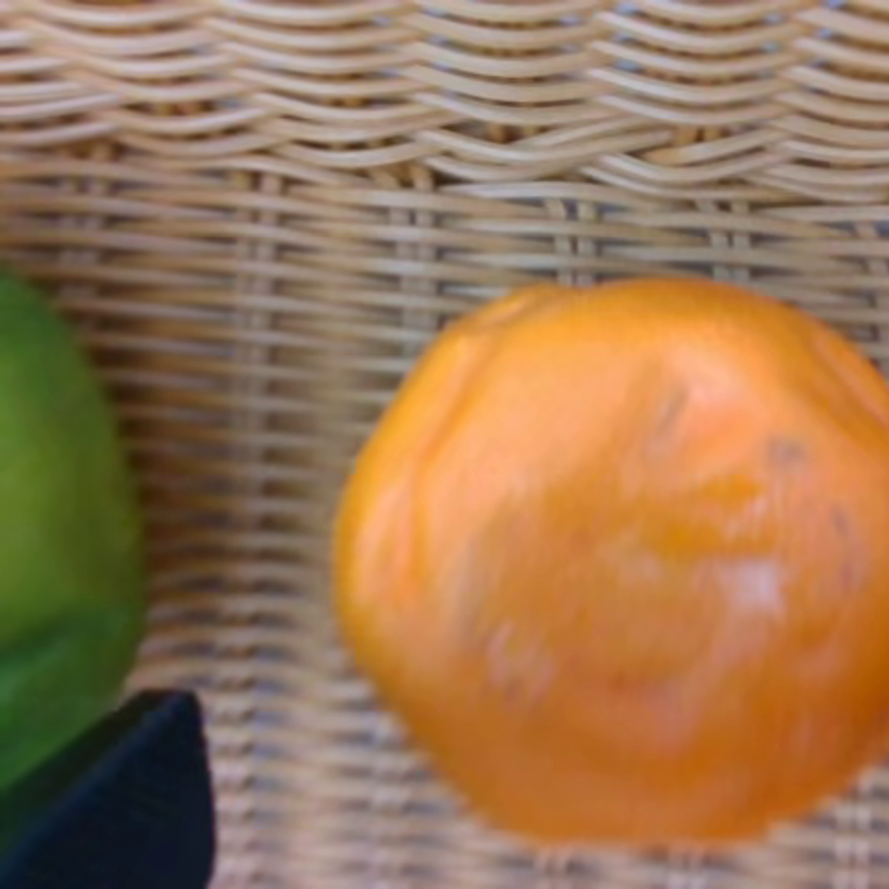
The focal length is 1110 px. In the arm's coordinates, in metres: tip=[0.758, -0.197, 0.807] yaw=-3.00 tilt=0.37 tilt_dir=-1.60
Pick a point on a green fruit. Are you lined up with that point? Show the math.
Green fruit: pixel (71, 565)
Where the gripper would land: (634, 738)
Gap right in the image ≈ -0.064 m
Gap up in the image ≈ 0.017 m
Image right, in the arm's axes = (cos(yaw), sin(yaw)) = (cos(-3.00), sin(-3.00)) = (-0.990, -0.141)
Image up, in the arm's axes = (-sin(yaw), cos(yaw)) = (0.141, -0.990)
Move = gap right * image right + gap up * image up = -0.064 * (-0.990, -0.141) + 0.017 * (0.141, -0.990) = (0.066, -0.008) m
New position = tip + move = (0.758, -0.197) + (0.066, -0.008) = (0.824, -0.205) m
Length of the move = sqrt(0.066^2 + (-0.008)^2) = 0.066 m
Lined up (within 0.02 m)? 0.066 >= 0.02, so no
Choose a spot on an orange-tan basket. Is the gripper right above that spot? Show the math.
Orange-tan basket: pixel (256, 193)
Where the gripper would land: (634, 738)
Gap right in the image ≈ -0.052 m
Gap up in the image ≈ 0.069 m
Image right, in the arm's axes = (cos(yaw), sin(yaw)) = (cos(-3.00), sin(-3.00)) = (-0.990, -0.141)
Image up, in the arm's axes = (-sin(yaw), cos(yaw)) = (0.141, -0.990)
Move = gap right * image right + gap up * image up = -0.052 * (-0.990, -0.141) + 0.069 * (0.141, -0.990) = (0.061, -0.061) m
New position = tip + move = (0.758, -0.197) + (0.061, -0.061) = (0.819, -0.258) m
Length of the move = sqrt(0.061^2 + (-0.061)^2) = 0.086 m
Lined up (within 0.02 m)? 0.086 >= 0.02, so no
